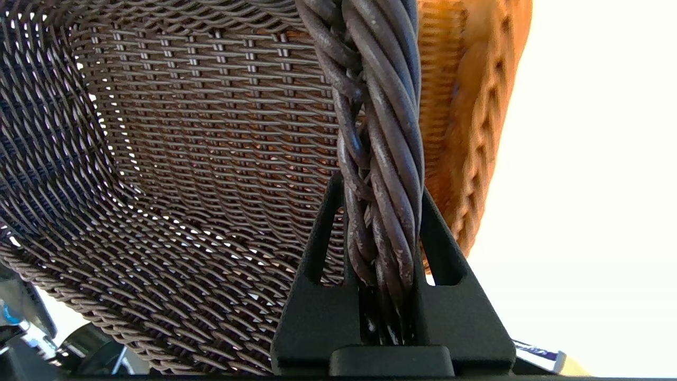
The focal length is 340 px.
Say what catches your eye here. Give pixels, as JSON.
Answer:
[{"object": "orange basket", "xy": [465, 106]}]

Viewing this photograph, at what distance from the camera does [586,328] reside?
0.892ft

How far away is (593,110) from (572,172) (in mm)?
43

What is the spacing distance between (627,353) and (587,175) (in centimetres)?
14.9

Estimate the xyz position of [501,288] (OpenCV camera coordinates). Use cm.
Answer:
(14.0, 8.2, 29.3)

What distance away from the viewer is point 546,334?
0.29 m

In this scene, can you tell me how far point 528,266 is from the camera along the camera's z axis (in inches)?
10.86

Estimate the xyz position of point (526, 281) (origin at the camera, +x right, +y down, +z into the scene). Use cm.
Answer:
(15.5, 7.4, 28.1)

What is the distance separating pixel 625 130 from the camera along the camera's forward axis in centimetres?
21.5

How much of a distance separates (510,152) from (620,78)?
0.245ft

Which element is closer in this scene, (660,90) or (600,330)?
(660,90)

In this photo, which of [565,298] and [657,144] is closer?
[657,144]

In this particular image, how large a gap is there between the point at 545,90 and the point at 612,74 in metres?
0.04

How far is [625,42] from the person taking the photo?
0.20 m

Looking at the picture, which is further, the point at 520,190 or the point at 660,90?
the point at 520,190

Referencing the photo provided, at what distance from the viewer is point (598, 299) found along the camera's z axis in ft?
0.85

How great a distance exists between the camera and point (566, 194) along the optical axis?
244 millimetres

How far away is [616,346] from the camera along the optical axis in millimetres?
266
